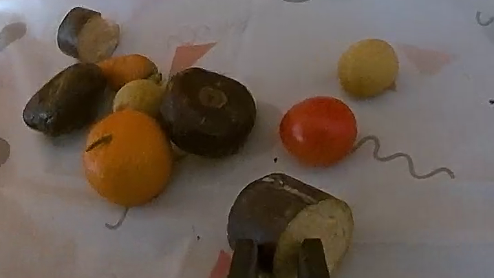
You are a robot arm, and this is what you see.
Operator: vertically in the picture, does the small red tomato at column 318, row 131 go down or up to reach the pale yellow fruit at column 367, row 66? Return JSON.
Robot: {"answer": "up"}
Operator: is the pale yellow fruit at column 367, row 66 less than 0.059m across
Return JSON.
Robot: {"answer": true}
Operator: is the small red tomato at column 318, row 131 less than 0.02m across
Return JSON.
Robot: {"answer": false}
